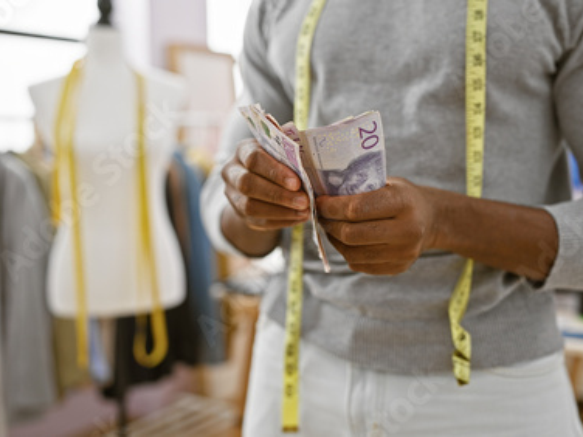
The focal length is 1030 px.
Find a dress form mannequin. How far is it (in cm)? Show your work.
Position in the image: (113, 183)
Edges: (110, 28), (117, 313)
Span in pixels = sqrt((117 - 110)**2 + (313 - 28)**2) = 285 px
Physical span ~ 66.3 cm
Depth = focal length * physical span / span in pixels = 1030 * 66.3 / 285 = 239.6 cm
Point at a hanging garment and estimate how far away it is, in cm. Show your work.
Position in the image: (10, 295)
Edges: (0, 155), (10, 419)
Span in pixels = sqrt((10 - 0)**2 + (419 - 155)**2) = 264 px
Physical span ~ 70.3 cm
Depth = focal length * physical span / span in pixels = 1030 * 70.3 / 264 = 274.3 cm
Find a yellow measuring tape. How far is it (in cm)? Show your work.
Position in the image: (143, 219)
Edges: (75, 64), (137, 361)
Span in pixels = sqrt((137 - 75)**2 + (361 - 64)**2) = 303 px
Physical span ~ 69.5 cm
Depth = focal length * physical span / span in pixels = 1030 * 69.5 / 303 = 236.3 cm
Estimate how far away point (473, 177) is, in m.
1.30
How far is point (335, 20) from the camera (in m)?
1.36
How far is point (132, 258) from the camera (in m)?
2.41
